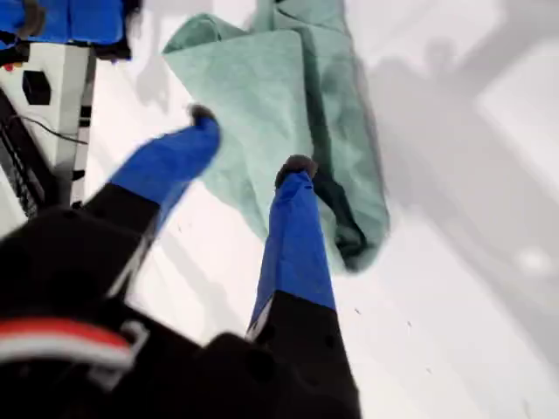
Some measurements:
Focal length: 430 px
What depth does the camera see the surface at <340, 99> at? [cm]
25 centimetres
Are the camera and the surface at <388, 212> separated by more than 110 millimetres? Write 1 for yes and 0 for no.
1
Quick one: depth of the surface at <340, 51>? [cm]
24 centimetres
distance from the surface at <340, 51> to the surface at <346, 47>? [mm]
4 millimetres
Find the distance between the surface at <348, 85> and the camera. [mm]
242 millimetres
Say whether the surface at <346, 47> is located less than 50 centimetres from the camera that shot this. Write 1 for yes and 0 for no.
1
